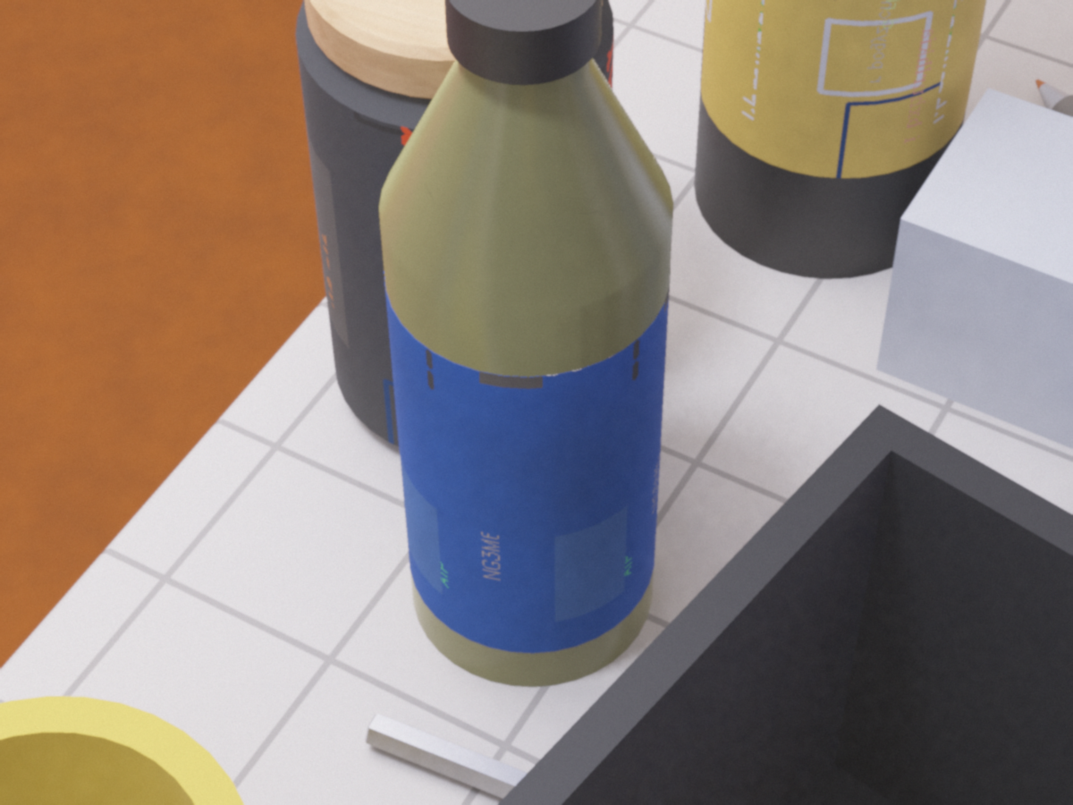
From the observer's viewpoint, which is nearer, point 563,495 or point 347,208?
point 563,495

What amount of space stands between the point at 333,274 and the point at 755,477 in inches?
4.92

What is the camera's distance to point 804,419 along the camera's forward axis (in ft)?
1.94

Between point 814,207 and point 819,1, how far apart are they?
71 millimetres

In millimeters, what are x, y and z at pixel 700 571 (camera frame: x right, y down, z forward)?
(42, 43, 559)

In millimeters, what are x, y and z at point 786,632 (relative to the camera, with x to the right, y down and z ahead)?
(50, 46, 433)

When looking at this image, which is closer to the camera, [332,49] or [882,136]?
[332,49]

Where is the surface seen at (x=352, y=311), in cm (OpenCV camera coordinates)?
(-4.7, -2.3, 55.1)

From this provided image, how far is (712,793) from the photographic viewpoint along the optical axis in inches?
17.60

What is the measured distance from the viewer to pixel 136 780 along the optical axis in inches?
18.94

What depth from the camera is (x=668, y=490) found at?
57.7 cm

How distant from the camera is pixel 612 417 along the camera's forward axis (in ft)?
1.53

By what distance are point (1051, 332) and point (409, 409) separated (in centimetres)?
18.1

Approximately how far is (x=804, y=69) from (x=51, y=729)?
256 millimetres

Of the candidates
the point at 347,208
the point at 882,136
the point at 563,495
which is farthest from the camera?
the point at 882,136

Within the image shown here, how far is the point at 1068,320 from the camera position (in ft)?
1.82

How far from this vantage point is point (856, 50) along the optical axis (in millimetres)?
562

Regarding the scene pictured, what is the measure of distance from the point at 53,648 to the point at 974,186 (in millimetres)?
264

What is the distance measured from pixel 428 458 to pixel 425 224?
0.07m

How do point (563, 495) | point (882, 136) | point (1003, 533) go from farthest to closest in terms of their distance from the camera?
point (882, 136) > point (563, 495) > point (1003, 533)

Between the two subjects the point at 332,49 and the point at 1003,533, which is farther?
the point at 332,49

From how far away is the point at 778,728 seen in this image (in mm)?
462

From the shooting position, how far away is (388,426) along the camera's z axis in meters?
0.57
